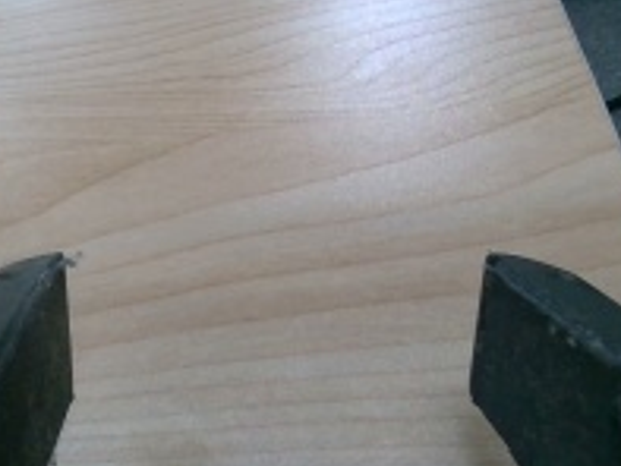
<question>The surface at <124, 80> — depth (millimeters)? Leave out the unit.</question>
<answer>184</answer>
<question>Of the surface at <14, 1> and the surface at <14, 171>, which sits deeper in the scene?</question>
<answer>surface at <14, 1></answer>
<question>From the camera's viewpoint, is the surface at <348, 29> closer in than the surface at <80, 319>? (Y/N)</question>
<answer>N</answer>
<question>how far away is the surface at <348, 29> from the surface at <70, 174>
(Unit: millimeters) Leave out the unit.</question>
<answer>83</answer>
<question>Which of these is closer to the viewer: the surface at <70, 174> or the surface at <326, 278>?</question>
<answer>surface at <326, 278></answer>
<question>How far off is the surface at <14, 1> from the surface at <124, 80> (millimeters)? Leave out the unit.</question>
<answer>65</answer>
<question>How far off is the surface at <80, 319> from the surface at <14, 171> (millimeters)? Leave out the unit.</question>
<answer>52</answer>
